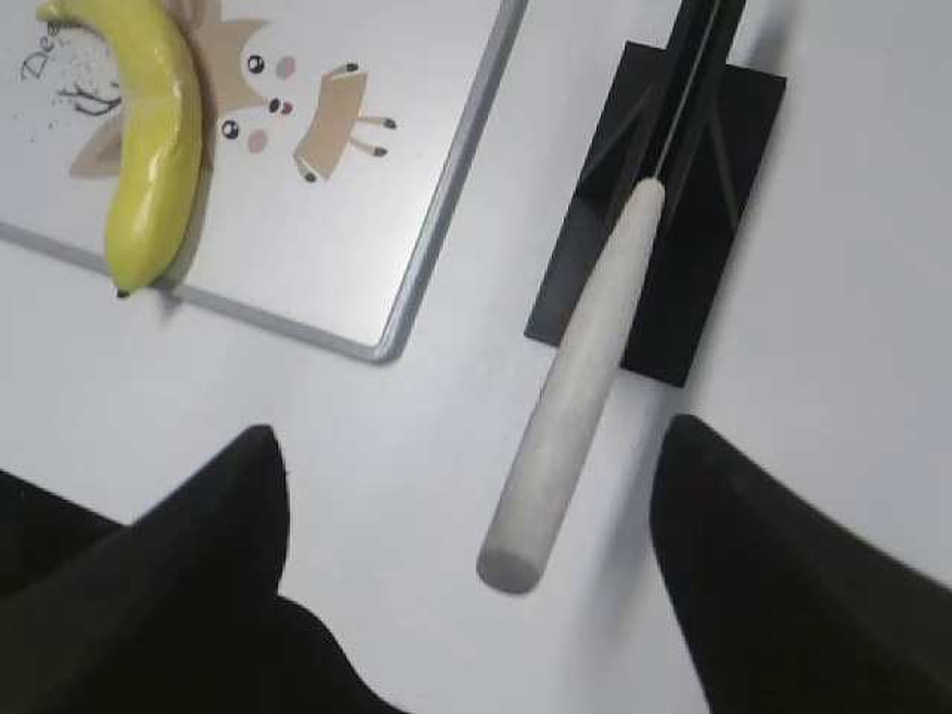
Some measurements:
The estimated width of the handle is 0.7 in.
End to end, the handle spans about 4.7 in.
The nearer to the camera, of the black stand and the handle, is the handle.
